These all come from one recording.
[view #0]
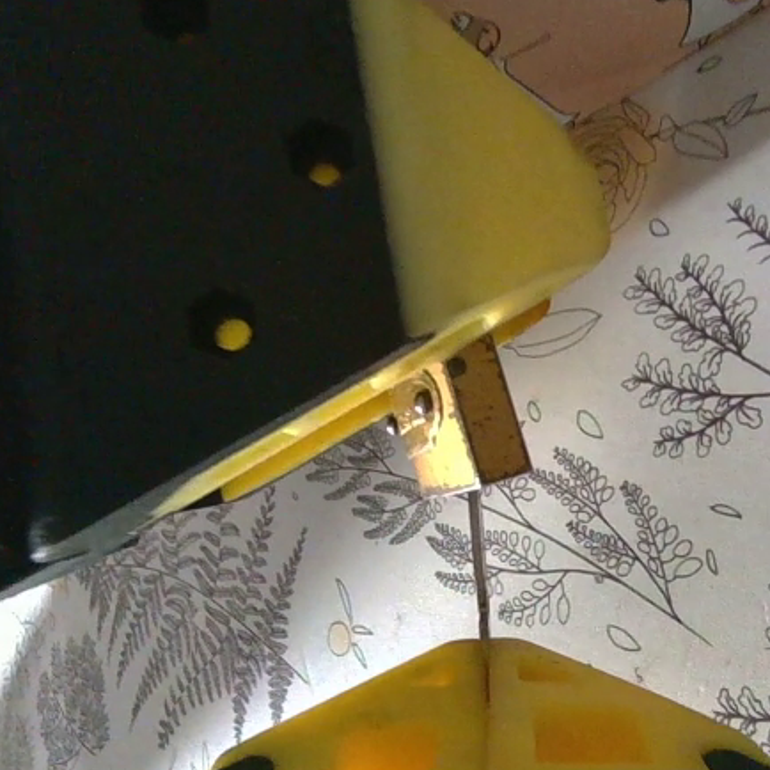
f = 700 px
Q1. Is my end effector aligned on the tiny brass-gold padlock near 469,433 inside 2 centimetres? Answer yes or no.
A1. No

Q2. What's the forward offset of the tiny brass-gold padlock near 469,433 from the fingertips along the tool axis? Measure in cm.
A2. 0.5 centimetres more.

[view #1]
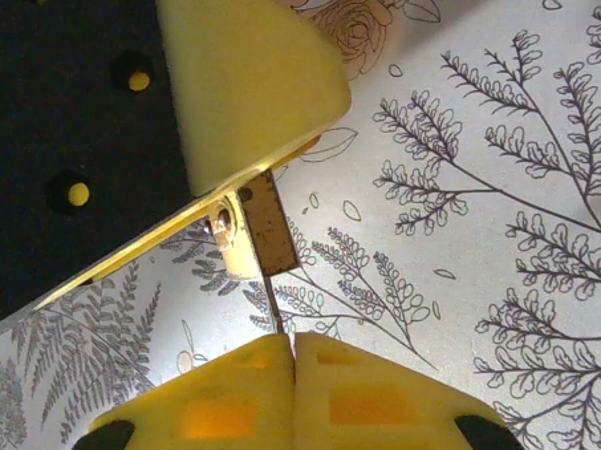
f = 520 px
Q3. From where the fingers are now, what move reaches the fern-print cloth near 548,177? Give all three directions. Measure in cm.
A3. It needs 5.0 centimetres right, 2.7 centimetres up and 2.0 centimetres forward.

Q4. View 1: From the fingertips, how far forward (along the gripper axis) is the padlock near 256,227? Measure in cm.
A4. 0.8 centimetres forward.

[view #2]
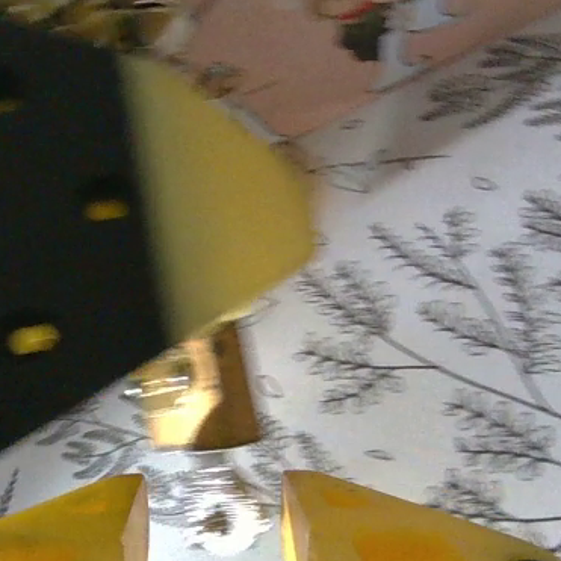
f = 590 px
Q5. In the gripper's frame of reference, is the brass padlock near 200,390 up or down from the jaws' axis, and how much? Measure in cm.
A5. Looks like 1.8 centimetres up.

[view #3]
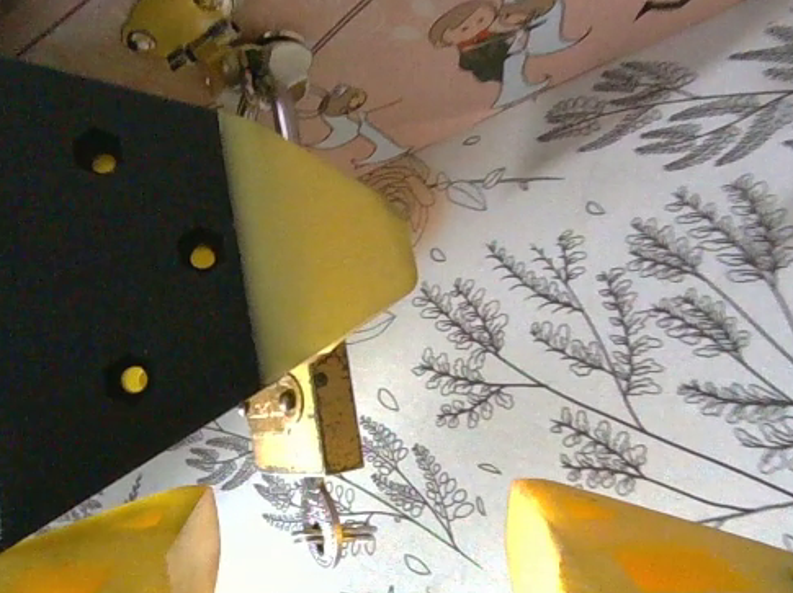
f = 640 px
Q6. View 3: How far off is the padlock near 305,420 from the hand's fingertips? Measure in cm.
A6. The padlock near 305,420 is 1.7 centimetres away.

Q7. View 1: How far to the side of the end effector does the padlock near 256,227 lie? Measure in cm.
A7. That's 0.6 centimetres left.

